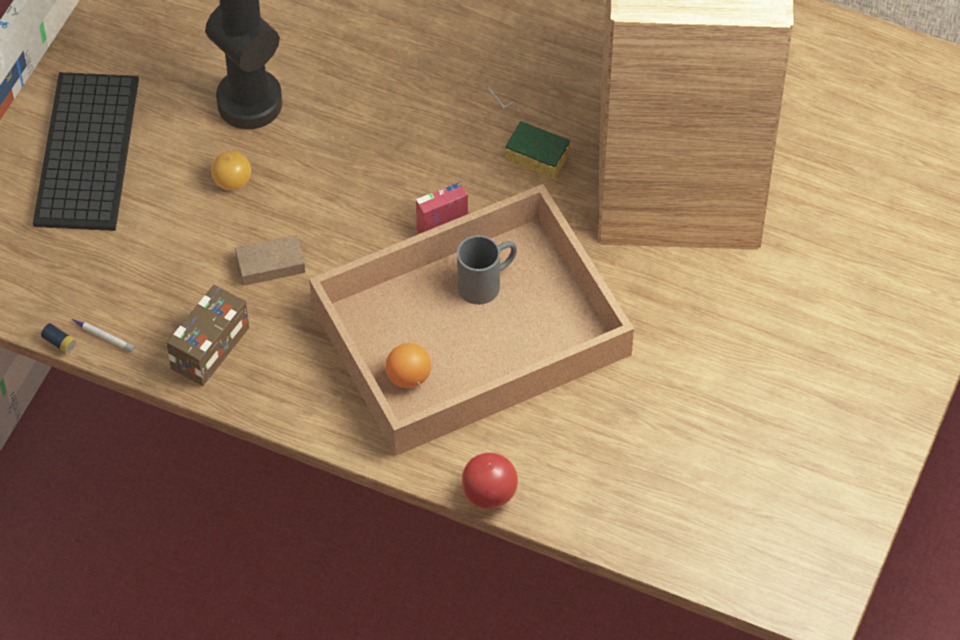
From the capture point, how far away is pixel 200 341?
431.4cm

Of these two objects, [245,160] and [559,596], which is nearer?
[245,160]

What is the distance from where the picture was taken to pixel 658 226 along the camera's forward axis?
14.619 ft

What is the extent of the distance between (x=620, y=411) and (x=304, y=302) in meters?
0.522

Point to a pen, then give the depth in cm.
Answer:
[105, 335], 439.8 cm

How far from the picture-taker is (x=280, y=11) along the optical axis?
4.760 metres

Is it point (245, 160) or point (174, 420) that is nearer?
point (245, 160)

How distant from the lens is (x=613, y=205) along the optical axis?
4.414 m

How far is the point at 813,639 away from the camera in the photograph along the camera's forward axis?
162.49 inches

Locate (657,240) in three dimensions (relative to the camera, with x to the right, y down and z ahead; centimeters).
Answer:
(27.7, -12.4, 448.8)

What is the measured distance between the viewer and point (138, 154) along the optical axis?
4599 millimetres

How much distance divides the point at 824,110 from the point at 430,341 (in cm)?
77.4

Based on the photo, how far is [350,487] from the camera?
16.720ft

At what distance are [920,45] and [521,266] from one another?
793mm

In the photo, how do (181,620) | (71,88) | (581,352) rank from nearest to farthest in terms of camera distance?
(581,352), (71,88), (181,620)

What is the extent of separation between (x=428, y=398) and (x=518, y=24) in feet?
2.426

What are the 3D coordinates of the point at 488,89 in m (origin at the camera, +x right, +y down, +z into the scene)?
(0.014, -0.374, 4.668)

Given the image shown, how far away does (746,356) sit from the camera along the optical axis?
4.390 meters

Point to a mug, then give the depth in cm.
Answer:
[481,268], 446.6 cm
